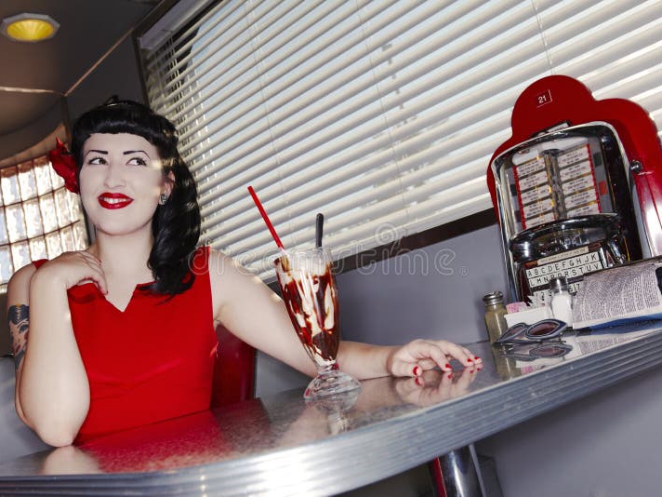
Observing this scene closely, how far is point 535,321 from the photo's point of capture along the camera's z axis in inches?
46.4

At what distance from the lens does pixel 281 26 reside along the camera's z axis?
7.38ft

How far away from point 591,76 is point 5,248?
3888mm

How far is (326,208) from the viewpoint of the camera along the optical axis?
82.5 inches

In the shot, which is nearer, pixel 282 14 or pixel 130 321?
pixel 130 321

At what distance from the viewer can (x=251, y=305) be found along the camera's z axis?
1521 mm

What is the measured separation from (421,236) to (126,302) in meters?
0.80

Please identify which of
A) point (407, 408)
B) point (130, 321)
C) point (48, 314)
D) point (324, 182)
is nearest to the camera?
point (407, 408)

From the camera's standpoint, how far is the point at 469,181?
169 centimetres

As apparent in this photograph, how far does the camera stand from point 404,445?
53 centimetres

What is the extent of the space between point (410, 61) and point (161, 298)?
94 cm

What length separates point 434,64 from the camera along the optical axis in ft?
5.69

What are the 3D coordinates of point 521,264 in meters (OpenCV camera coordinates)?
(0.39, 0.03, 1.31)

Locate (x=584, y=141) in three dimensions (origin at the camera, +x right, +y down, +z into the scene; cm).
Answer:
(49, -21, 124)

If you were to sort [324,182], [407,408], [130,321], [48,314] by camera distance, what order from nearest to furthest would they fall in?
[407,408]
[48,314]
[130,321]
[324,182]

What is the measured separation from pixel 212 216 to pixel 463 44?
136cm

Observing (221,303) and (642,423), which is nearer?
(642,423)

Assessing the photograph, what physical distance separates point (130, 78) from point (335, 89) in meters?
1.43

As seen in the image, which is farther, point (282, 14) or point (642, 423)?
point (282, 14)

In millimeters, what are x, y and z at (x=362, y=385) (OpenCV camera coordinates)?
(47, 208, 966)

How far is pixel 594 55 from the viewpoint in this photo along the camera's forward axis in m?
1.44

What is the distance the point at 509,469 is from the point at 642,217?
29.5 inches

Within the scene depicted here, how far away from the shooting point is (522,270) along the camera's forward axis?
1306mm
